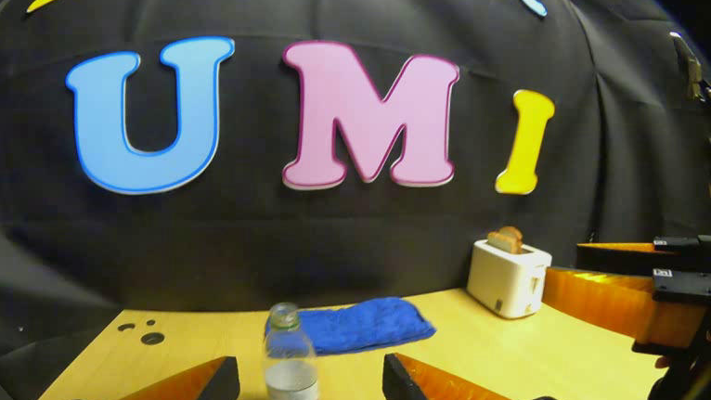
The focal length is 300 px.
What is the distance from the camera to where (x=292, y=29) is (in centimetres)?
43.8

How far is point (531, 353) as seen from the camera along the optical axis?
0.419 m

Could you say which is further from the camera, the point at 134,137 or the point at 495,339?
the point at 495,339

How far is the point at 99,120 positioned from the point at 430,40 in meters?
0.649

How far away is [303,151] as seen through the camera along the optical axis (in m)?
0.493

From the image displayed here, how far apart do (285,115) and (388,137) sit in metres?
0.189

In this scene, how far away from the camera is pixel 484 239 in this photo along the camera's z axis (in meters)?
0.699

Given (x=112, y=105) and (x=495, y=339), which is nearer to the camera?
(x=112, y=105)

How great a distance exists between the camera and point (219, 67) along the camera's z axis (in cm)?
41.8

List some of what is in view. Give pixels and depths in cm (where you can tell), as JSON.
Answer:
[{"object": "clear water bottle", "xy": [292, 382]}, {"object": "folded blue towel", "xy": [355, 324], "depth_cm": 54.1}, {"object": "white toaster", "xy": [509, 290], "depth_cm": 56.6}, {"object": "table", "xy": [198, 331], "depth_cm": 48.9}]

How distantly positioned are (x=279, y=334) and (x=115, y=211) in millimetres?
434

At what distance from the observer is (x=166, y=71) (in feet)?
1.266

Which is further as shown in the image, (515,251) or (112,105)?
(515,251)

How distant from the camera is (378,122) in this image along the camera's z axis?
519mm

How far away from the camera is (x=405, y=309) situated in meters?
0.593

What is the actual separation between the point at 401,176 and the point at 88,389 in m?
0.724

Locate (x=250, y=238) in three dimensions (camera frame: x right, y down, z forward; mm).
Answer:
(-193, 80, 516)

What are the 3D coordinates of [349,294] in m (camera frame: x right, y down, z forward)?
(-0.009, 0.234, 0.619)
